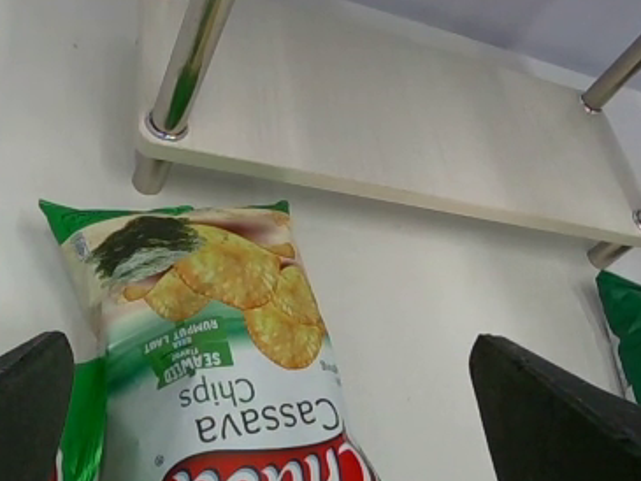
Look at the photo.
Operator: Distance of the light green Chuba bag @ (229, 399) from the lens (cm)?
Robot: 35.8
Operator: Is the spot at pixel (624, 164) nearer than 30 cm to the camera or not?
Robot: Nope.
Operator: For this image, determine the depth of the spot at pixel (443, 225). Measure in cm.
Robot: 64.0
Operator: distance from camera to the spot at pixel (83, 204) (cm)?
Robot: 48.7
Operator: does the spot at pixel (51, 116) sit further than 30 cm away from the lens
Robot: Yep.
